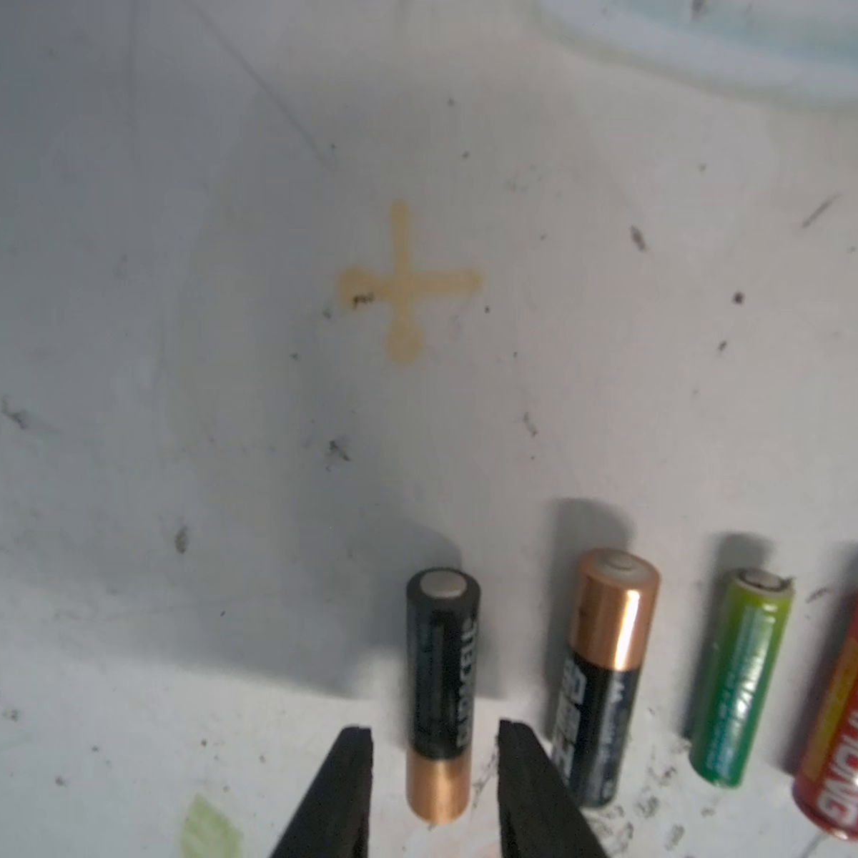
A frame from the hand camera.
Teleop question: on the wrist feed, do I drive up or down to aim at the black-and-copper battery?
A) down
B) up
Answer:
B)
